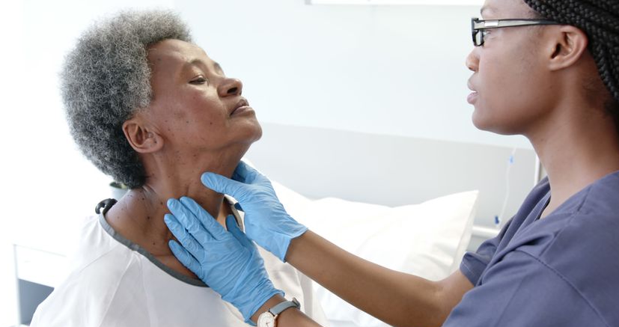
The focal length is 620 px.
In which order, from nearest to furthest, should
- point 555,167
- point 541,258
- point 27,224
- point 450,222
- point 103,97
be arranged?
point 541,258 < point 555,167 < point 103,97 < point 450,222 < point 27,224

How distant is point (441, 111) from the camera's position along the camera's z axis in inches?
80.5

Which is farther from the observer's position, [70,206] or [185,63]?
[70,206]

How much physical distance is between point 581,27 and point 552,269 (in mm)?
344

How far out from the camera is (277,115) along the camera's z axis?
236 cm

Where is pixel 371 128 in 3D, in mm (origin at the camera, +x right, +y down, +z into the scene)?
(219, -124, 2171)

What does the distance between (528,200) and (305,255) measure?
0.43 metres

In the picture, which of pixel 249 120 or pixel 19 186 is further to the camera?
pixel 19 186

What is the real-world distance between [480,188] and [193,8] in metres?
1.28

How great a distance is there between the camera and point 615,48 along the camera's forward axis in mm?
846

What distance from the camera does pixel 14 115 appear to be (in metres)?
2.49

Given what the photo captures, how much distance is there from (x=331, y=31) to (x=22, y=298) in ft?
4.74

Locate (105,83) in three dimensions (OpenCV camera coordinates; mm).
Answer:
(-382, -149, 1160)

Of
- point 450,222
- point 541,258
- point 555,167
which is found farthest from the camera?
point 450,222

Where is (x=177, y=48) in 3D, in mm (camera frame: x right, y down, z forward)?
(-260, -227, 1226)

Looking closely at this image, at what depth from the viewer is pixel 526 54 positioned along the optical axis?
0.93 meters

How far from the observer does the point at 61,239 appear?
6.81ft

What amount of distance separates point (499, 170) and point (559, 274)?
1293 millimetres

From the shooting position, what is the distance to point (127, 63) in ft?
3.75

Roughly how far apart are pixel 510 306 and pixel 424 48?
53.3 inches

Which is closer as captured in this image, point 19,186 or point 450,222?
point 450,222

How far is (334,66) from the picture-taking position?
2.19 meters

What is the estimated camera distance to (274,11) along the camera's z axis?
7.42 feet
